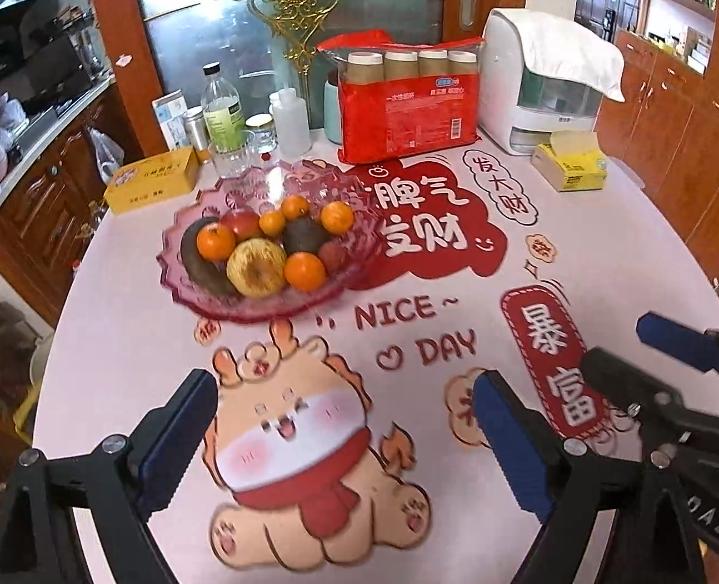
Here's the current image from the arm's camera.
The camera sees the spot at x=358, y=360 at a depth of 36 cm.
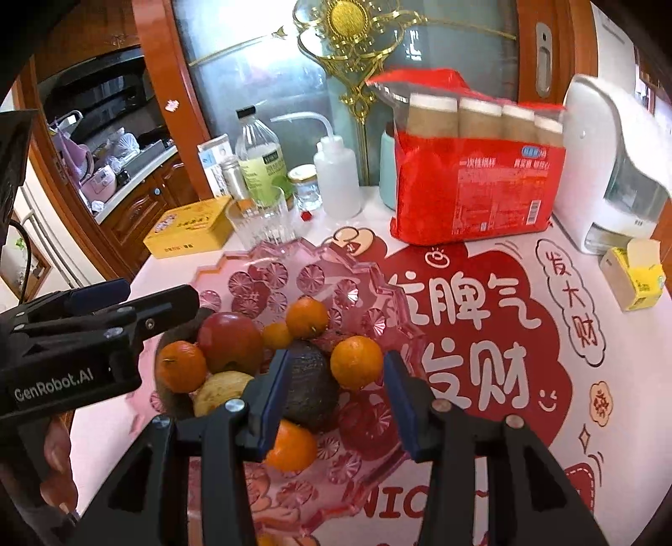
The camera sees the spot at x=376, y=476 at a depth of 12 cm.
